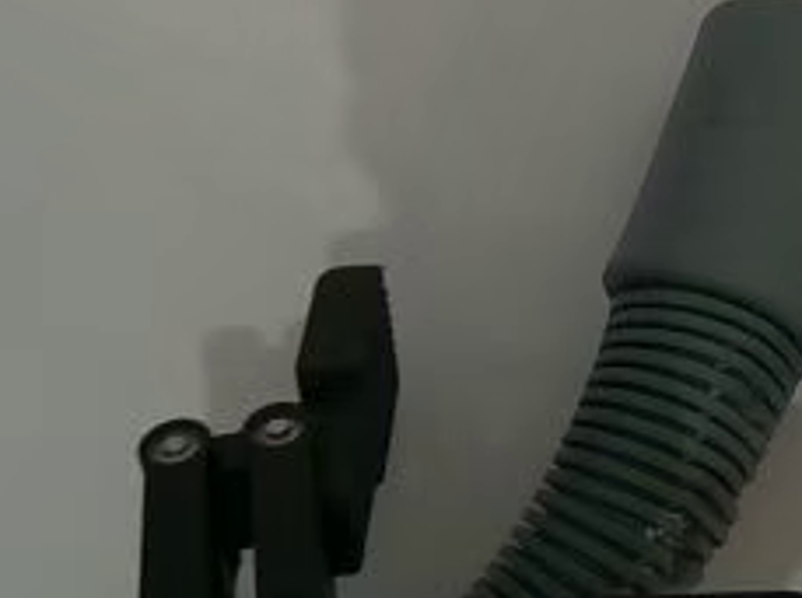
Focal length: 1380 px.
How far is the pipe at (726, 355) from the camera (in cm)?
15.6
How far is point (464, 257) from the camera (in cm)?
18.6
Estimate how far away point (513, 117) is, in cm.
19.2
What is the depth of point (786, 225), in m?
0.153
